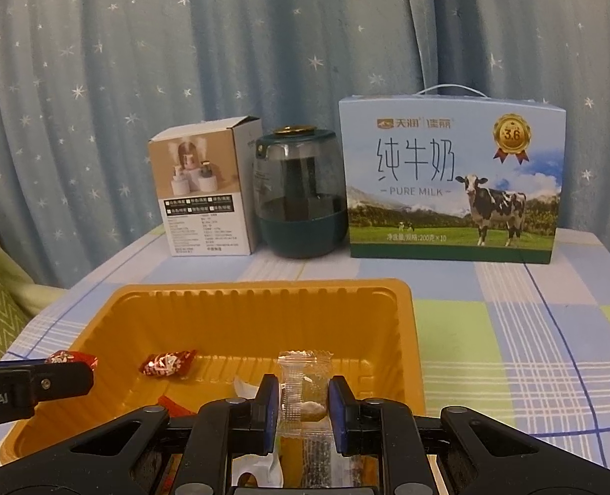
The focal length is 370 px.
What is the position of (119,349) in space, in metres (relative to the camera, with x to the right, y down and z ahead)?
(-0.172, 0.090, 0.308)

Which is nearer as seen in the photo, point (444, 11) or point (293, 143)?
point (293, 143)

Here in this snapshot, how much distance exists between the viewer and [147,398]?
0.961 ft

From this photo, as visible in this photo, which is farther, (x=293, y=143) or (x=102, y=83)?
(x=102, y=83)

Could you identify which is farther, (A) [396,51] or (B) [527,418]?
(A) [396,51]

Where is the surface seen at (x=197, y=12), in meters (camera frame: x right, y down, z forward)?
(-0.204, -0.465, 0.602)

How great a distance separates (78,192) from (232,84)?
565 millimetres

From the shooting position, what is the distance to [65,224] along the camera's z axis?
962 mm

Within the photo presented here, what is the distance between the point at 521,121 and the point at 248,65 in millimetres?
477

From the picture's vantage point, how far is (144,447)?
0.065m

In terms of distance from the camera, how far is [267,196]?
47.2cm

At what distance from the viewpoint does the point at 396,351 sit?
24.0 cm

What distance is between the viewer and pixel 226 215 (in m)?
0.517

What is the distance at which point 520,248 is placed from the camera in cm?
42.6

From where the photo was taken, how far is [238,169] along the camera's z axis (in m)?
0.492

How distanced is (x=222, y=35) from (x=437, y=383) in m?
0.670

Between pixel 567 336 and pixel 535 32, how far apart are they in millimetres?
497

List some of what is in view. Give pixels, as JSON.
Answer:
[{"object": "clear-wrapped snack", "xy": [305, 388]}]
